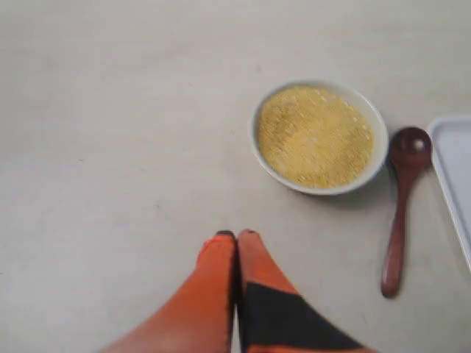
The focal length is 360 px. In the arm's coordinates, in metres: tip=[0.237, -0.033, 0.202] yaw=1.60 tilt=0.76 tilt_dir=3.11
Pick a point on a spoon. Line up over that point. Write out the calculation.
Spoon: pixel (409, 157)
Going straight down, the gripper lands at: (222, 293)
Error right in the picture ≈ 0.185 m
Error up in the picture ≈ 0.129 m
Picture right, in the arm's axes = (cos(yaw), sin(yaw)) = (cos(1.60), sin(1.60)) = (-0.029, 1.000)
Picture up, in the arm's axes = (-sin(yaw), cos(yaw)) = (-1.000, -0.029)
Move = error right × picture right + error up × picture up = 0.185 × (-0.029, 1.000) + 0.129 × (-1.000, -0.029) = (-0.134, 0.181) m
New position = tip + move = (0.237, -0.033) + (-0.134, 0.181) = (0.103, 0.148) m
Distance to move = √((-0.134)² + 0.181²) = 0.225 m
Lined up before moving (within 0.02 m)? 0.225 ≥ 0.02, so no
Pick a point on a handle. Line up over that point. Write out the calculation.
Handle: pixel (391, 276)
Going straight down, the gripper lands at: (222, 293)
Error right in the picture ≈ 0.145 m
Error up in the picture ≈ 0.015 m
Picture right, in the arm's axes = (cos(yaw), sin(yaw)) = (cos(1.60), sin(1.60)) = (-0.029, 1.000)
Picture up, in the arm's axes = (-sin(yaw), cos(yaw)) = (-1.000, -0.029)
Move = error right × picture right + error up × picture up = 0.145 × (-0.029, 1.000) + 0.015 × (-1.000, -0.029) = (-0.019, 0.145) m
New position = tip + move = (0.237, -0.033) + (-0.019, 0.145) = (0.218, 0.112) m
Distance to move = √((-0.019)² + 0.145²) = 0.146 m
Lined up before moving (within 0.02 m)? 0.146 ≥ 0.02, so no
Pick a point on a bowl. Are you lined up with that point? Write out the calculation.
Bowl: pixel (347, 93)
Going straight down, the gripper lands at: (222, 293)
Error right in the picture ≈ 0.117 m
Error up in the picture ≈ 0.180 m
Picture right, in the arm's axes = (cos(yaw), sin(yaw)) = (cos(1.60), sin(1.60)) = (-0.029, 1.000)
Picture up, in the arm's axes = (-sin(yaw), cos(yaw)) = (-1.000, -0.029)
Move = error right × picture right + error up × picture up = 0.117 × (-0.029, 1.000) + 0.180 × (-1.000, -0.029) = (-0.183, 0.112) m
New position = tip + move = (0.237, -0.033) + (-0.183, 0.112) = (0.054, 0.079) m
Distance to move = √((-0.183)² + 0.112²) = 0.215 m
Lined up (within 0.02 m)? 0.215 ≥ 0.02, so no
